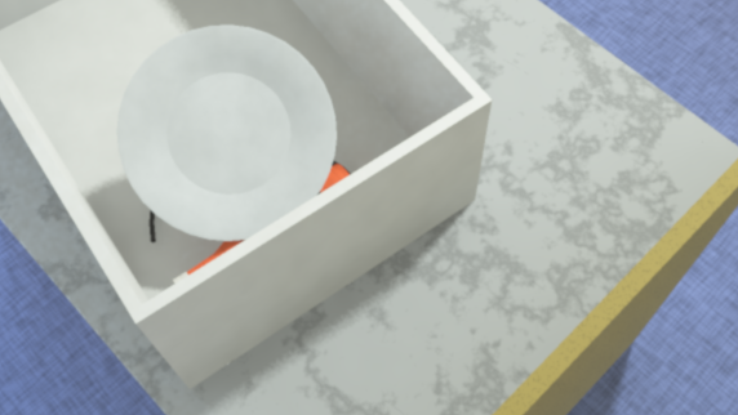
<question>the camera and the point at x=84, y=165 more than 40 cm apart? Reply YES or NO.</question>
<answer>YES.</answer>
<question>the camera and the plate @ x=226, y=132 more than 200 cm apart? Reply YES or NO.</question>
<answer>NO.</answer>
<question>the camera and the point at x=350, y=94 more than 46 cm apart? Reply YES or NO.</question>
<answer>YES.</answer>
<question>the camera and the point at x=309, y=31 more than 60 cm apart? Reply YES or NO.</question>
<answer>YES.</answer>
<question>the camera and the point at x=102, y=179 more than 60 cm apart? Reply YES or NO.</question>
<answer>YES.</answer>
